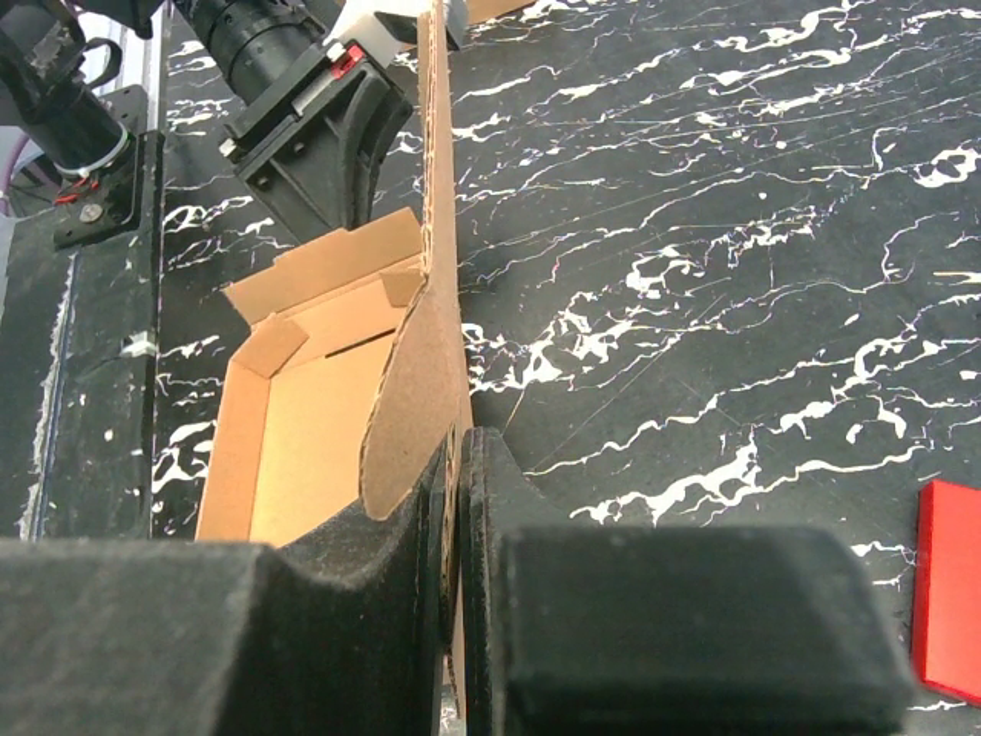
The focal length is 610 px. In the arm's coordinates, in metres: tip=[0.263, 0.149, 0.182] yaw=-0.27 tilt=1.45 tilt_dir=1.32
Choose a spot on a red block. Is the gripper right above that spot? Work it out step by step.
Red block: pixel (948, 558)
Where the gripper would land: (527, 593)
Gap right in the picture ≈ 0.180 m
Gap up in the picture ≈ 0.001 m
Picture right, in the arm's axes = (cos(yaw), sin(yaw)) = (cos(-0.27), sin(-0.27)) = (0.964, -0.267)
Picture up, in the arm's axes = (-sin(yaw), cos(yaw)) = (0.267, 0.964)
Move = gap right × picture right + gap up × picture up = 0.180 × (0.964, -0.267) + 0.001 × (0.267, 0.964) = (0.174, -0.047) m
Goal = tip + move = (0.263, 0.149) + (0.174, -0.047) = (0.437, 0.102) m
Distance to move = √(0.174² + (-0.047)²) = 0.180 m
Lined up (within 0.02 m)? 0.180 ≥ 0.02, so no
